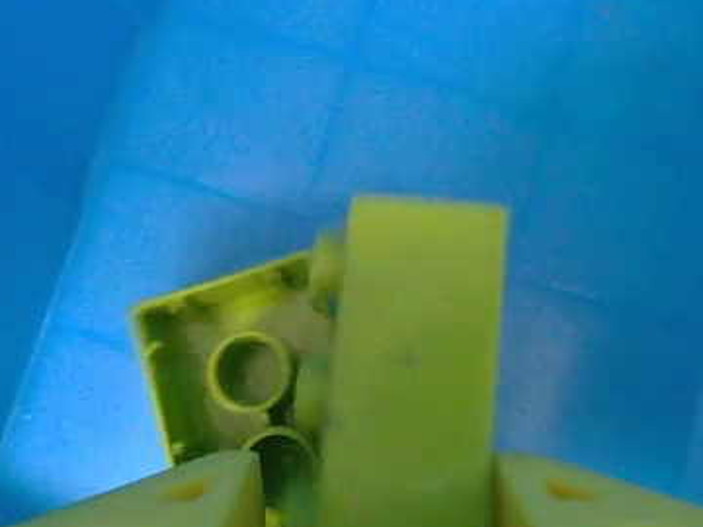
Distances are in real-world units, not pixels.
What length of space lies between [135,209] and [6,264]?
0.088 ft

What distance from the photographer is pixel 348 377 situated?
0.085 m

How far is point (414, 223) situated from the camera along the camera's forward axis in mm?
87

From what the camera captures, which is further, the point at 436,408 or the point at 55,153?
the point at 55,153

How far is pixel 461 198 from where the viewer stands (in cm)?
15.0

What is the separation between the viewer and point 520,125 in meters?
0.152

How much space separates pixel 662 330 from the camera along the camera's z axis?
0.147m

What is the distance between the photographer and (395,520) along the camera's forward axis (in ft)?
0.274

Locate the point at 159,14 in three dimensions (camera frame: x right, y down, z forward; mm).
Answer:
(-40, -52, 156)

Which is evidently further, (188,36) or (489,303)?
(188,36)

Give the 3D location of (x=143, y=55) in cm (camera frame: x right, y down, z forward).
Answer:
(-4.3, -4.3, 15.4)

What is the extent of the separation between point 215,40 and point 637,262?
96mm

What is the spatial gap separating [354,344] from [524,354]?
0.227ft

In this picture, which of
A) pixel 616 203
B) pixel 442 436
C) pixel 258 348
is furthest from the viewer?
pixel 616 203

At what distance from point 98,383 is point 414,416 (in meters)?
0.083

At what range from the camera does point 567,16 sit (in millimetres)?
155

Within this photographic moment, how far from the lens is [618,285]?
14.8 centimetres
